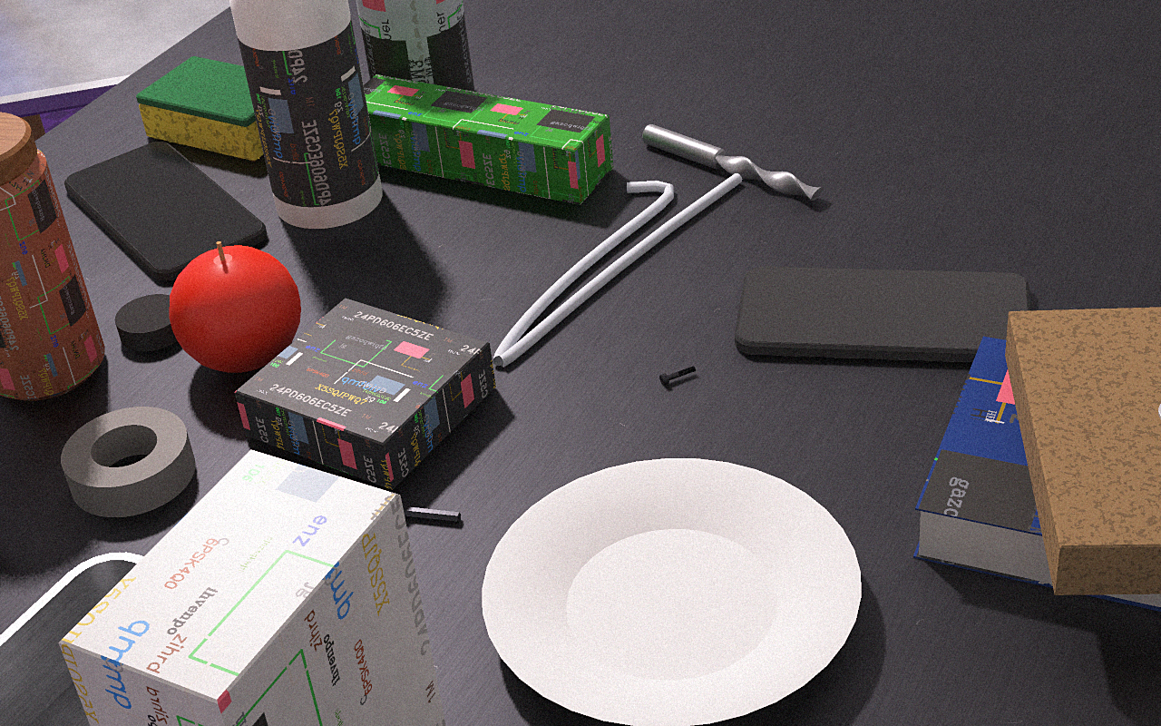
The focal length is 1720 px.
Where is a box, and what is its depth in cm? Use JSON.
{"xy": [366, 391], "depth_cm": 83.2}
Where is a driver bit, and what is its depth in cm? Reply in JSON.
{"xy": [432, 515], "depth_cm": 79.5}
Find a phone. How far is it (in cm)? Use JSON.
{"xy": [875, 312], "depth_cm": 88.3}
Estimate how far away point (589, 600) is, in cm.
74.2
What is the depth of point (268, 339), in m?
0.88
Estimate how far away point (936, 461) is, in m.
0.76
